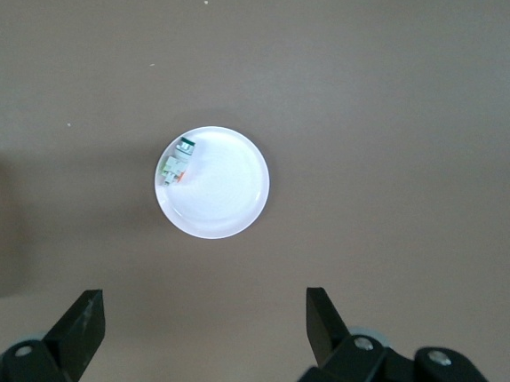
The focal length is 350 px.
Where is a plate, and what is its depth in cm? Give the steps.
Location: (219, 197)
Opposite edges: (155, 182), (268, 182)
Apparent span = 268 − 155 = 113 px
Real span ≈ 18.4 cm
Distance from the camera = focal length × real span / apparent span = 350 × 18.4 / 113 = 57.0 cm
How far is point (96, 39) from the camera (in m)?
0.540
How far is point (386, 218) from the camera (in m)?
0.585
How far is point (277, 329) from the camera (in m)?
0.610
